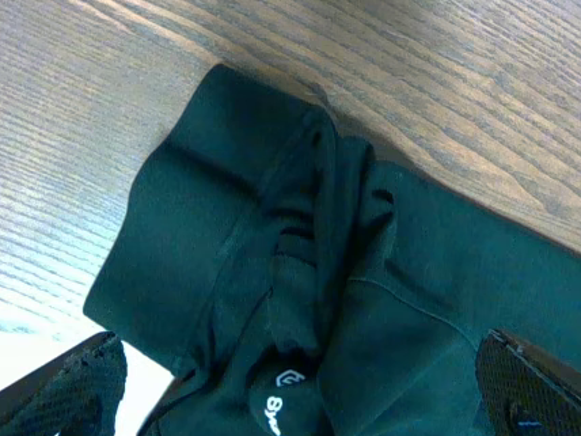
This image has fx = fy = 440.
Move the end effector until it points at the logo at pixel (289, 376) — how far in each direction, sideways and vertical in cm? No need to be exact. Reply in plain English.
For a straight-on approach to the logo at pixel (289, 376), shift the end effector 1 centimetre to the left and 14 centimetres down.
State the distance between the gripper fingertips and the fabric at pixel (302, 261). (Unit: cm) No need to be exact. Reply in plain English.
The distance from the fingertips to the fabric at pixel (302, 261) is 16 centimetres.
How far must the end effector move forward until its tips are level with the logo at pixel (289, 376) in cm? No need to be exact. Reply in plain English.
The forward distance from the fingertips along the tool axis to the logo at pixel (289, 376) is 12 centimetres.
